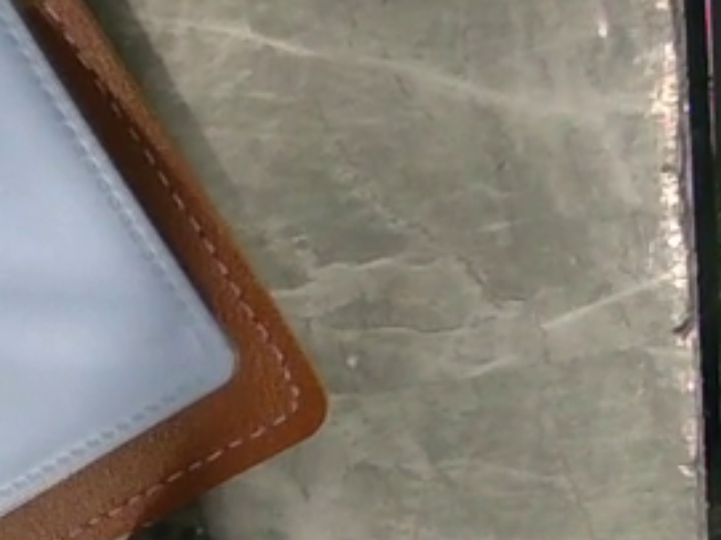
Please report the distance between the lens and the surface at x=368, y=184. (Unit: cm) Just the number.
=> 13.4
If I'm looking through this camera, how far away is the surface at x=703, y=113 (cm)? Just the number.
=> 13.4
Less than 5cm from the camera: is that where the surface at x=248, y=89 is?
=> No
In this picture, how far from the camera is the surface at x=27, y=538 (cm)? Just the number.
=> 13.8
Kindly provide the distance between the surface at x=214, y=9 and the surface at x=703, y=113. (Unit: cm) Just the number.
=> 5.5
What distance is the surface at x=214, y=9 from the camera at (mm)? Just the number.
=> 127
